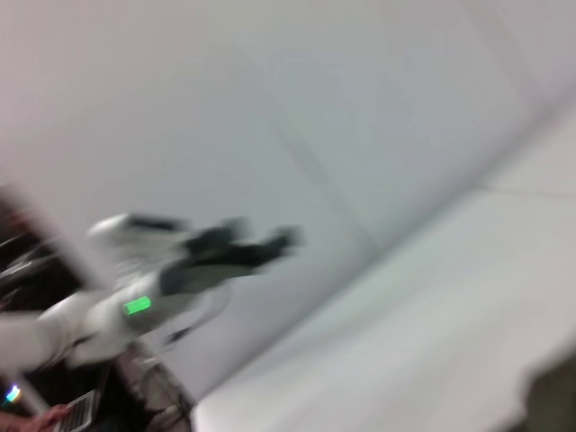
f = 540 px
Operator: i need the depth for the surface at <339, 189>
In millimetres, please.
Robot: Approximately 967 millimetres
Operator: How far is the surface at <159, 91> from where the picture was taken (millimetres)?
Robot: Approximately 869 millimetres
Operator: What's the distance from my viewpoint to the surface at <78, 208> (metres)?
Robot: Approximately 0.857 metres
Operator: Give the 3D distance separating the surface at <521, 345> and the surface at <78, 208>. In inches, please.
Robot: Approximately 25.8 inches
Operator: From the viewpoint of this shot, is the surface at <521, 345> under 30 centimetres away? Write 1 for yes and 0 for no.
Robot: 0
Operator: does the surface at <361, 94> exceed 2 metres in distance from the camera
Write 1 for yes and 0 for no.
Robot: 0
